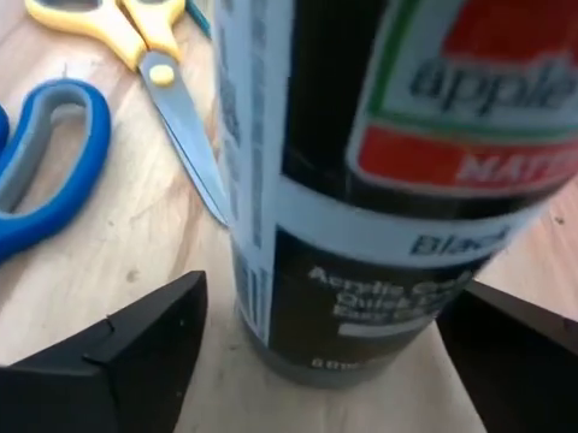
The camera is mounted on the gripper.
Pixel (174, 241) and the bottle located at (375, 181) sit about 9.6 centimeters from each other.
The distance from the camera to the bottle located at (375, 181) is 4.4 centimeters.
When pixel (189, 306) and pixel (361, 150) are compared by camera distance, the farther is pixel (189, 306).
